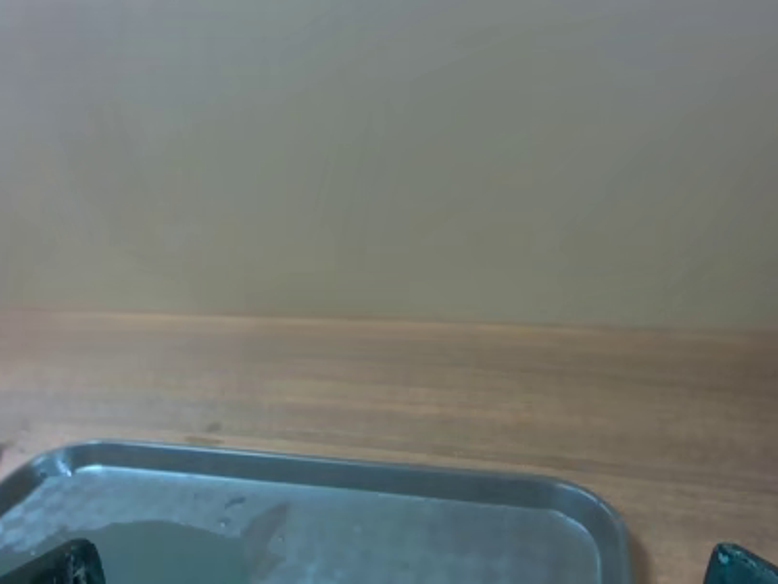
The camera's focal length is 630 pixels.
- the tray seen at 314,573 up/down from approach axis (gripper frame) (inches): down: 7
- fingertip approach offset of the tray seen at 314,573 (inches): 7
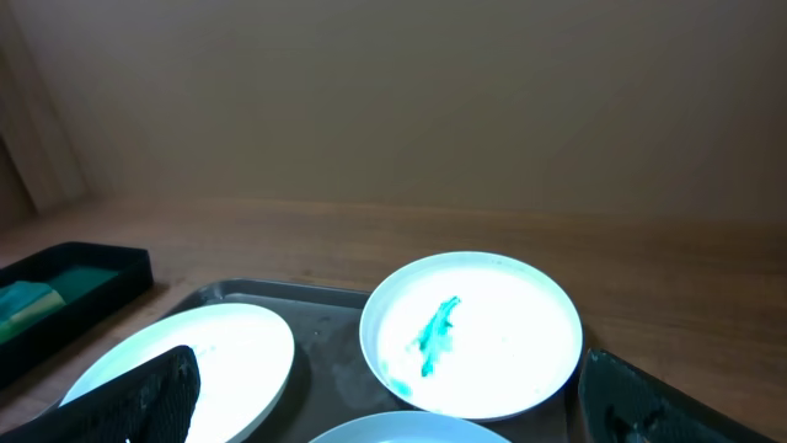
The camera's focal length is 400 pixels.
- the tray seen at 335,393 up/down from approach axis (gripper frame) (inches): down: 7
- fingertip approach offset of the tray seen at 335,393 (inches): 6
